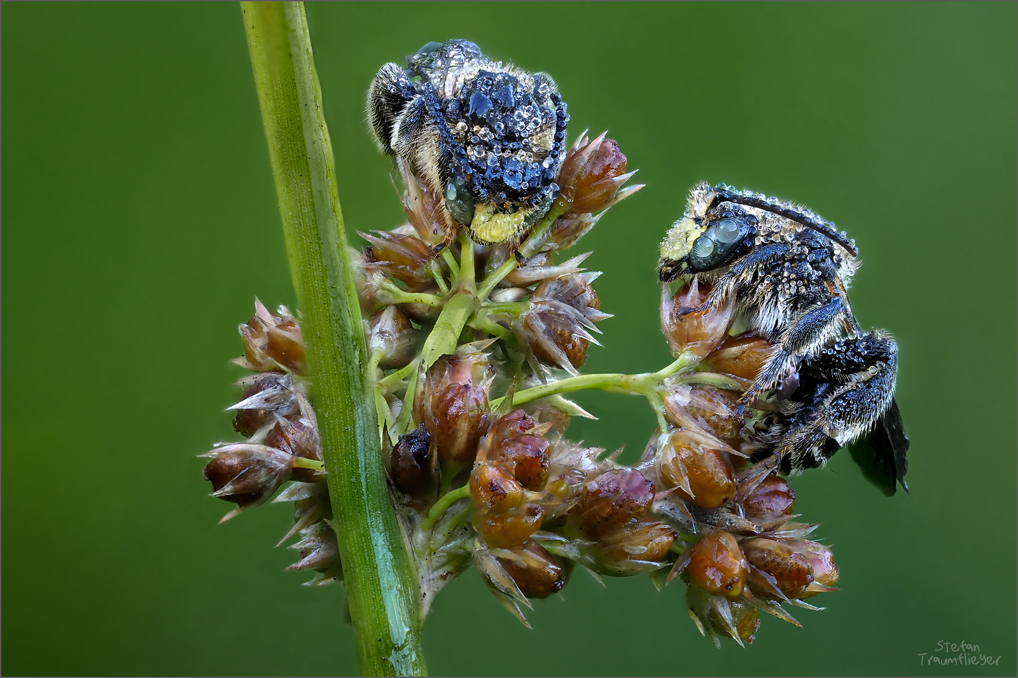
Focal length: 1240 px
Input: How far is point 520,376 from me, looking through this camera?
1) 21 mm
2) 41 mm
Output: 2
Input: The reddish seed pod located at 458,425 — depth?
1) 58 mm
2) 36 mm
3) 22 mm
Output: 2
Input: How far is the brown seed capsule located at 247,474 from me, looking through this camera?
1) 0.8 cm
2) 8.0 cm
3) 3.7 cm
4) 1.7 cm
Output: 3
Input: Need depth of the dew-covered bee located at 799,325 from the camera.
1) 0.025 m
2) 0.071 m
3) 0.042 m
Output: 3
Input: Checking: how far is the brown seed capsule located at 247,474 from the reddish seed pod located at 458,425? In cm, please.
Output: 0.7 cm
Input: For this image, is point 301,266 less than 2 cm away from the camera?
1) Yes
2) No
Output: 2
